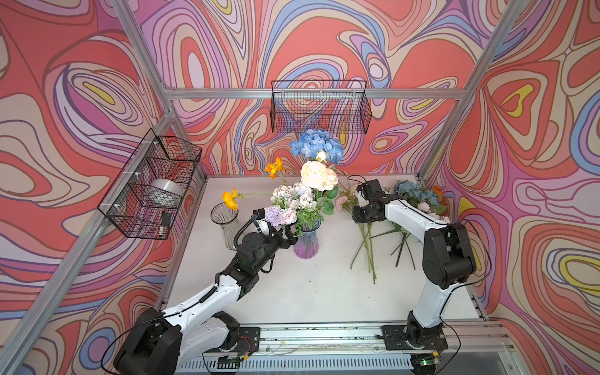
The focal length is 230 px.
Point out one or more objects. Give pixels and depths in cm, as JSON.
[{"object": "blue purple glass vase", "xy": [306, 246], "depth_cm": 88.2}, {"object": "clear ribbed glass vase", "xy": [227, 216], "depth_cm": 84.6}, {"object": "blue hydrangea flower stem", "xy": [311, 142], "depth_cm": 68.8}, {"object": "white purple mixed bouquet", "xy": [294, 204], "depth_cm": 70.3}, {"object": "orange poppy flower stem", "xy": [274, 168], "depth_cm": 69.6}, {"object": "cream rose flower stem", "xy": [317, 177], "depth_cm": 63.8}]
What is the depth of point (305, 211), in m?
0.694
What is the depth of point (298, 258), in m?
0.924
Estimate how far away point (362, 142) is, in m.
1.150
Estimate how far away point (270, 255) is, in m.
0.685
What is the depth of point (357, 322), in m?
0.797
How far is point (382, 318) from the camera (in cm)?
79.2
